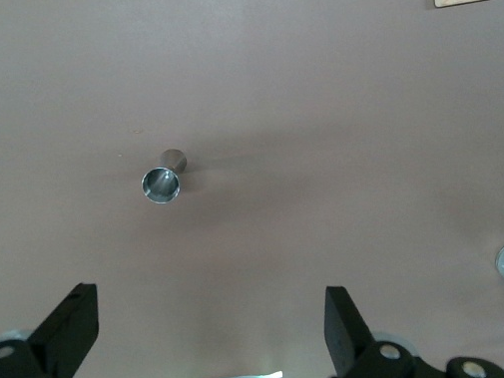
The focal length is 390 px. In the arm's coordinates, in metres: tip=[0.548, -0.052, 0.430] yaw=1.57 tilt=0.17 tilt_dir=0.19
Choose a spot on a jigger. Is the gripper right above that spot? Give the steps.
Jigger: pixel (162, 182)
Going straight down, the gripper lands at: (221, 115)
Gap right in the picture ≈ -0.082 m
Gap up in the picture ≈ -0.073 m
Picture right, in the arm's axes = (cos(yaw), sin(yaw)) = (cos(1.57), sin(1.57)) = (0.001, 1.000)
Picture up, in the arm's axes = (-sin(yaw), cos(yaw)) = (-1.000, 0.001)
Move = gap right · picture right + gap up · picture up = -0.082 · (0.001, 1.000) + (-0.073) · (-1.000, 0.001) = (0.073, -0.082) m
Target = tip + move = (0.548, -0.052) + (0.073, -0.082) = (0.621, -0.134) m
Distance to move = √(0.073² + (-0.082)²) = 0.110 m
Lined up (within 0.02 m)? 0.110 ≥ 0.02, so no
